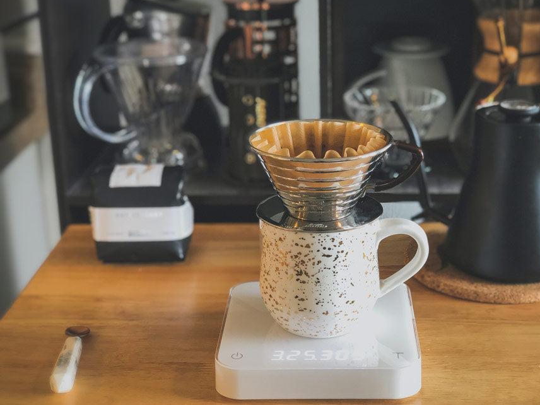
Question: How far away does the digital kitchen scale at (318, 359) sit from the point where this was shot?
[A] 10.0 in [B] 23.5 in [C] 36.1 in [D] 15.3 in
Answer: C

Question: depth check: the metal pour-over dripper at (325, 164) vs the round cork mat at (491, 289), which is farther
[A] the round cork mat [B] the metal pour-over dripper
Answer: A

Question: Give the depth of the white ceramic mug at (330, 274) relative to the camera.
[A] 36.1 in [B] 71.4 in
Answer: A

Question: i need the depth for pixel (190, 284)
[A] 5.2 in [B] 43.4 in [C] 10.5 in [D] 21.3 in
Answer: B

